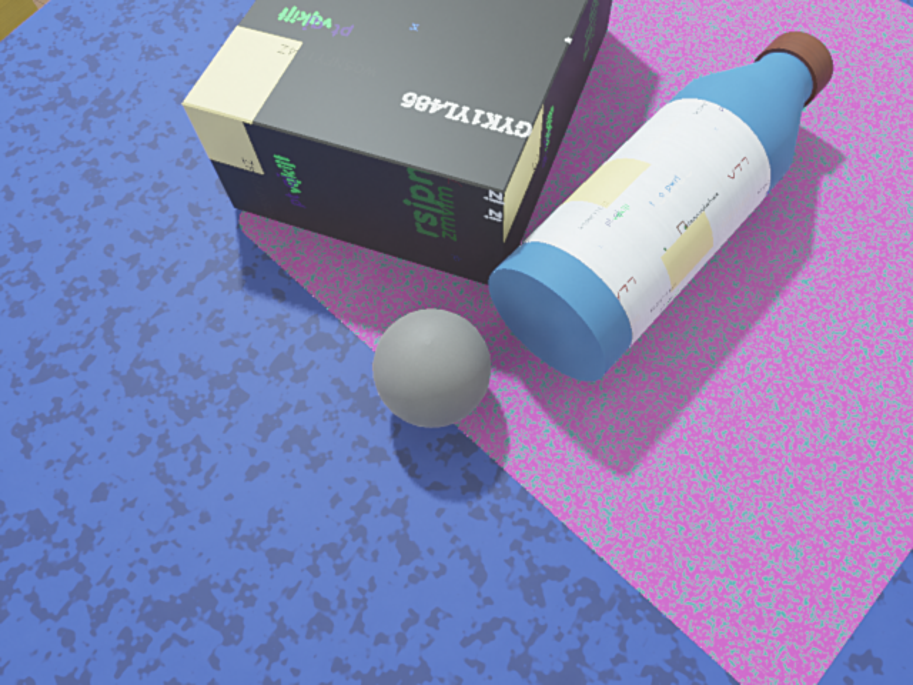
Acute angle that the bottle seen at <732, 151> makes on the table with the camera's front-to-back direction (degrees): 47
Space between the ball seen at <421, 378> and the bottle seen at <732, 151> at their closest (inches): 0.6
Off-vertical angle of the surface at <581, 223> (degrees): 70
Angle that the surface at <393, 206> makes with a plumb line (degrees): 0
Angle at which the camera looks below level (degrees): 63
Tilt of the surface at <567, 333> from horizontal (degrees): 90
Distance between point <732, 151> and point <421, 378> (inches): 5.5
